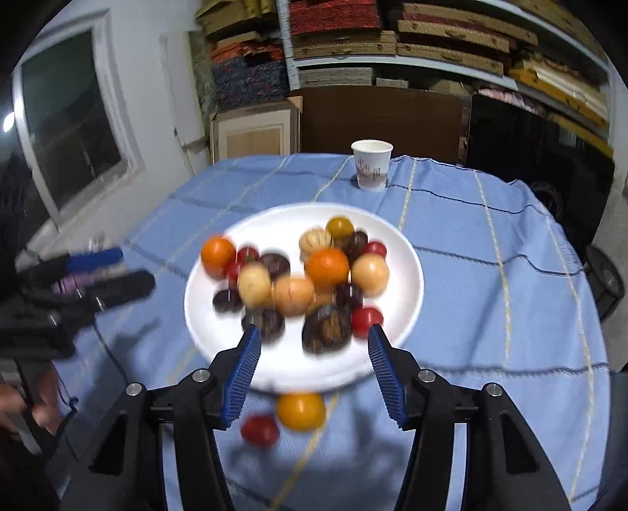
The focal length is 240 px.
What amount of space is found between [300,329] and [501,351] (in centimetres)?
20.6

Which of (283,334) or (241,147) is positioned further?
(241,147)

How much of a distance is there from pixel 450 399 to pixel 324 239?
226 mm

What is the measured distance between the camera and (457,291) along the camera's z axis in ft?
0.809

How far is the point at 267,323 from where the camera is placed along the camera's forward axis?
0.213 m

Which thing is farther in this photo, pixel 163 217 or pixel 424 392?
pixel 163 217

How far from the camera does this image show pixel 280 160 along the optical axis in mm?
571

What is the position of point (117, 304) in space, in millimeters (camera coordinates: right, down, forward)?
(-104, 19, 95)

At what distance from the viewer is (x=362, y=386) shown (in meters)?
0.191

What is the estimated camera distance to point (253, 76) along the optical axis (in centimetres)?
110.0

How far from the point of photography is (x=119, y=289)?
0.318 feet

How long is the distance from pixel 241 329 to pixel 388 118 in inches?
46.15

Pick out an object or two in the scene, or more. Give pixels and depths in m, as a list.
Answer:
- red tomato [260,431]: 0.149 m
- yellow tomato [301,410]: 0.153 m
- white plate [408,282]: 0.234 m

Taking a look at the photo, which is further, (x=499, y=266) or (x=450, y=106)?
(x=450, y=106)

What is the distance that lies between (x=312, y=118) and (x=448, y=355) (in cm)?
127.6

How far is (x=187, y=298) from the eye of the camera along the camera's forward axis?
9.10 inches

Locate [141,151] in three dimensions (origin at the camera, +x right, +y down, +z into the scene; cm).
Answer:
(-97.9, -65.6, 97.7)

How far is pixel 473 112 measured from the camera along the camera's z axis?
73.0 cm
